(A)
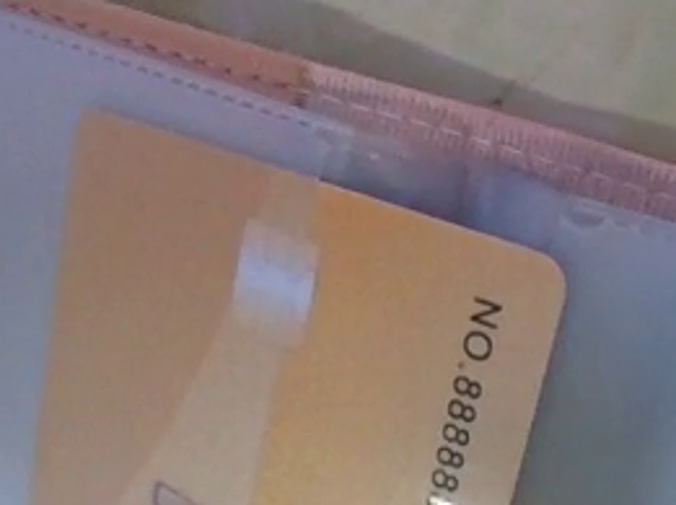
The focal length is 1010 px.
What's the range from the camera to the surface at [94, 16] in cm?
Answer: 11.4 cm
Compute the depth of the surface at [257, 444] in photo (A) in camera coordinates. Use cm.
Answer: 10.8 cm
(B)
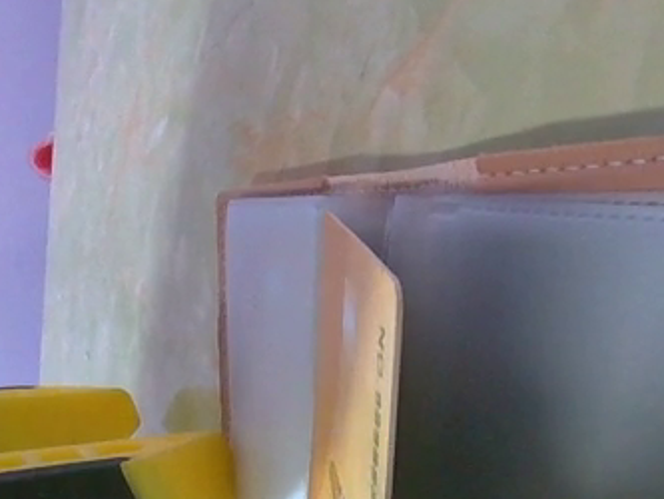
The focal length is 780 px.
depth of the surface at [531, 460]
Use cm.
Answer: 9.7 cm
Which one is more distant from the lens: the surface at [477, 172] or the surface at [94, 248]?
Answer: the surface at [94, 248]
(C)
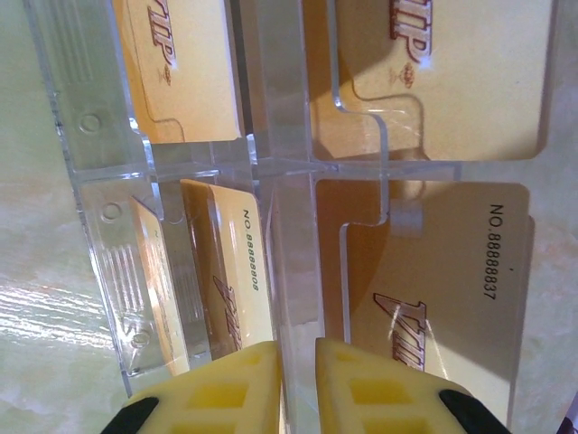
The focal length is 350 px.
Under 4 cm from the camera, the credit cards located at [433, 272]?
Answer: no
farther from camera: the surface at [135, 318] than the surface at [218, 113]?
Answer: yes
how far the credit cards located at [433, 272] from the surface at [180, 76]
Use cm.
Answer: 8.8 cm
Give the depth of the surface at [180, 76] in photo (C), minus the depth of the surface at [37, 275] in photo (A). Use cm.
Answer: -2.2 cm
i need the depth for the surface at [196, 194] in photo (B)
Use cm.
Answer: 24.2 cm
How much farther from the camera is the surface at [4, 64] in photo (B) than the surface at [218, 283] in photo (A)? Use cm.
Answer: 51.6 cm
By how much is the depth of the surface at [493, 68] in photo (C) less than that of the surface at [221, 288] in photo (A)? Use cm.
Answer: 3.6 cm
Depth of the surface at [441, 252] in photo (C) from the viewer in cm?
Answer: 8.9 cm
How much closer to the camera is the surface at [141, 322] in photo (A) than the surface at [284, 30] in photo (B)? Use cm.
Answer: 7.5 cm
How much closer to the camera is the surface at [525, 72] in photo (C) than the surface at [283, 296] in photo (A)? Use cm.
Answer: 3.5 cm
